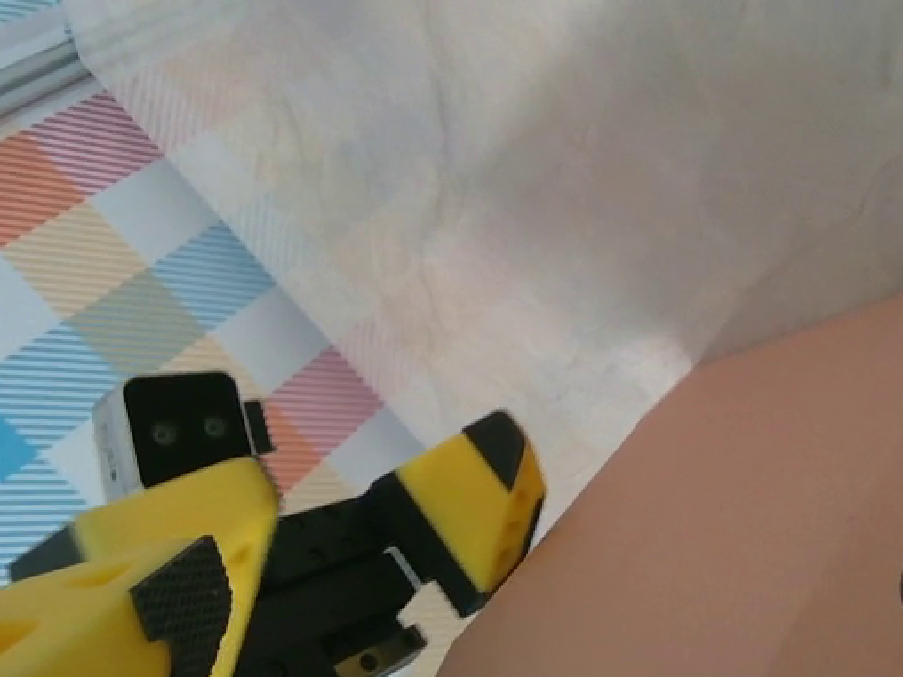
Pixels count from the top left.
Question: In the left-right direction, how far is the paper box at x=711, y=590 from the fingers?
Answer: It's 3 cm to the right.

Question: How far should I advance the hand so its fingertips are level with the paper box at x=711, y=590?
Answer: Roughly 4 cm.

